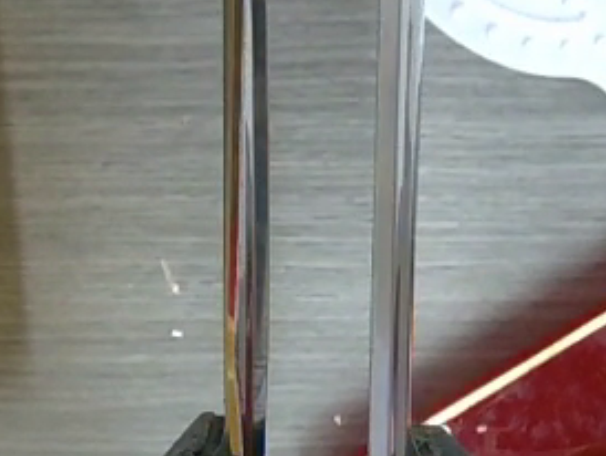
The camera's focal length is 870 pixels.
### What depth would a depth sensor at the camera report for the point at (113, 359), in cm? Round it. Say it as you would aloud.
Twenty-six centimetres

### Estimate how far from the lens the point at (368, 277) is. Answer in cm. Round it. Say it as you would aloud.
Twenty-five centimetres

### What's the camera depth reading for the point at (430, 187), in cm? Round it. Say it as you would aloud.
Twenty-four centimetres

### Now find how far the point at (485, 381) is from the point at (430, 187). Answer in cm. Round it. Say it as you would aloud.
Six centimetres

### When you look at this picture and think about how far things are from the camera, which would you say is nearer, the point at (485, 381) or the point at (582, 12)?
The point at (582, 12)

